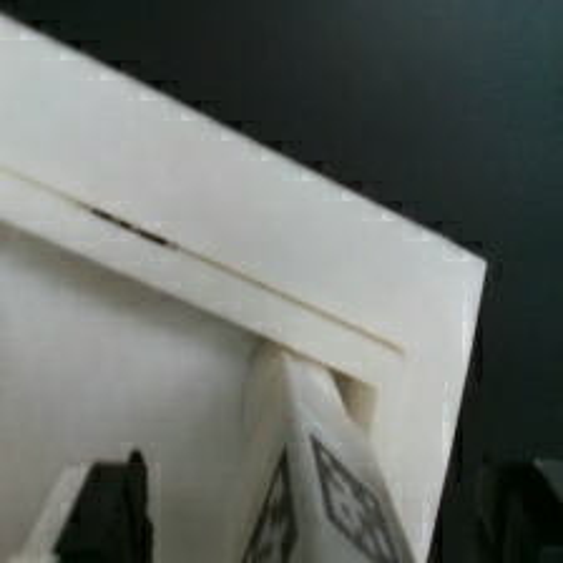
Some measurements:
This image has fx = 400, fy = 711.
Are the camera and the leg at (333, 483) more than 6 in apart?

No

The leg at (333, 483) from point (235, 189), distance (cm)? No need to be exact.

5 cm

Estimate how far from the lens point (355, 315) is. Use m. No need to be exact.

0.11 m

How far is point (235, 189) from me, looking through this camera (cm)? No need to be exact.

10 cm

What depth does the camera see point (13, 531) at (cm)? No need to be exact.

13 cm

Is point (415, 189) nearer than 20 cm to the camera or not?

Yes

